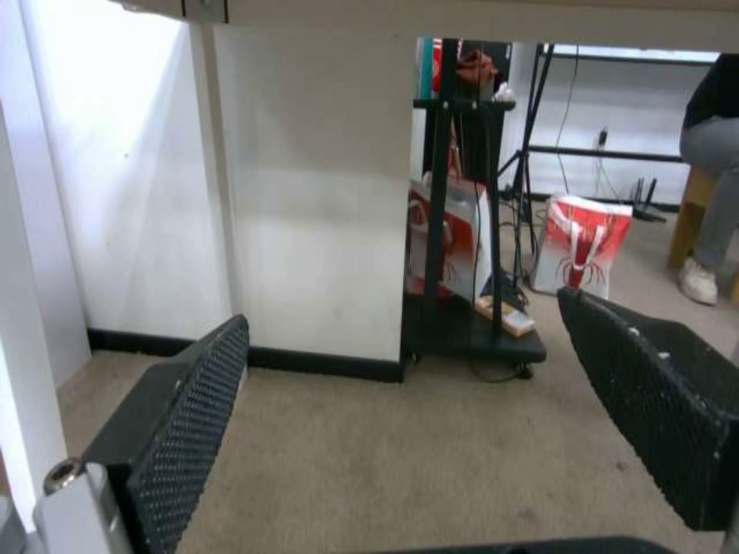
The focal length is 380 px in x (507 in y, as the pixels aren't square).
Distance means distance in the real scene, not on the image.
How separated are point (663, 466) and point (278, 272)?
38.41 inches

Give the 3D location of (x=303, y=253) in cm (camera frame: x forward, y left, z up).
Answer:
(98.4, 17.1, 5.5)

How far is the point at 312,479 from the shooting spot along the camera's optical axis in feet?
2.624

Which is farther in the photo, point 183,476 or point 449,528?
point 449,528

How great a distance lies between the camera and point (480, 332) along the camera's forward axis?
44.98 inches

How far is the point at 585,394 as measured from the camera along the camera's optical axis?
1063 millimetres

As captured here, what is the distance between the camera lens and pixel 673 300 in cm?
161.6

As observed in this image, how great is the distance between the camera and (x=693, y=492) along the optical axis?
74 mm

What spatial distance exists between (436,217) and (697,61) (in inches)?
98.34

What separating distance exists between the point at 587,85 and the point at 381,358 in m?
2.529

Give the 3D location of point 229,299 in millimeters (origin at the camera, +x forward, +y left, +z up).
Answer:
(928, 347, -34)

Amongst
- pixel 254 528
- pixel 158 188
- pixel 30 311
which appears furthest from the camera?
pixel 158 188

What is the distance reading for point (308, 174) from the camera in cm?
92.3

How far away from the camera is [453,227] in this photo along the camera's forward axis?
3.669 ft

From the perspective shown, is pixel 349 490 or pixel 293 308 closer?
pixel 349 490

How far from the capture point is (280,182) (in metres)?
0.934

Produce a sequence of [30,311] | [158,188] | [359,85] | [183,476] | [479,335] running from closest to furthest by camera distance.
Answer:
[183,476] < [30,311] < [359,85] < [158,188] < [479,335]

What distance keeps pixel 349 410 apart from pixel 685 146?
1.874 m

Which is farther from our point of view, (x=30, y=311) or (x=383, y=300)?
(x=383, y=300)

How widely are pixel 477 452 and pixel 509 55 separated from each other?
2.326 meters

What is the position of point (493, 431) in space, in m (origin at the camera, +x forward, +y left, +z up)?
(0.933, -0.308, -0.280)

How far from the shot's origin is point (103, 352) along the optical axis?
3.619 ft

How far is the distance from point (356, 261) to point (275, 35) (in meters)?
0.437
